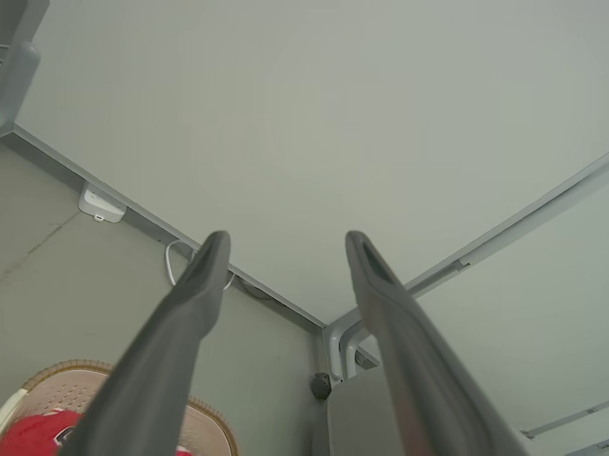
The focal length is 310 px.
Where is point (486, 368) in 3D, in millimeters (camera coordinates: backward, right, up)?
(-1097, 640, -497)

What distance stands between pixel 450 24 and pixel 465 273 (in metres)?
0.603

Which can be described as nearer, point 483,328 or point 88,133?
point 88,133

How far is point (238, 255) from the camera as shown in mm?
777

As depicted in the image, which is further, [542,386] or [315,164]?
[542,386]

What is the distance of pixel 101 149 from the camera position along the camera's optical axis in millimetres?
611

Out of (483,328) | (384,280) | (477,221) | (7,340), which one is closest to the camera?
(384,280)

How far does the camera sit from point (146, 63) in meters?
0.526

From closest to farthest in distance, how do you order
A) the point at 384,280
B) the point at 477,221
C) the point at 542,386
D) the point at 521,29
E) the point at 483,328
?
the point at 384,280, the point at 521,29, the point at 477,221, the point at 483,328, the point at 542,386

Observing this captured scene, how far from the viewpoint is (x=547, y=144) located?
24.99 inches

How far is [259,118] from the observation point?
23.19 inches

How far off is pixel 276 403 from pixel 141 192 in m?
0.579

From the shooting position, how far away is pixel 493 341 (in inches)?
39.63

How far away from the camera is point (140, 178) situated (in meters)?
0.652

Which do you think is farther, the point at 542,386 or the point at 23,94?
the point at 542,386

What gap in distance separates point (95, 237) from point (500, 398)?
1456mm

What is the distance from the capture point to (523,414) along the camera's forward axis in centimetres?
129.6

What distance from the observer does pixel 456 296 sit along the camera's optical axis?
886mm

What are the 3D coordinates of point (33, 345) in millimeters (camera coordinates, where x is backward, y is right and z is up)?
(-460, -419, -183)

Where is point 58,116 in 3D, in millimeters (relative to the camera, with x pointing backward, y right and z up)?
(-571, -477, 218)

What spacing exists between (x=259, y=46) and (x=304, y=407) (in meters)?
0.817

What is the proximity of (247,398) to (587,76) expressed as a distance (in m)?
0.943

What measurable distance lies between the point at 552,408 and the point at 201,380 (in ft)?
4.791
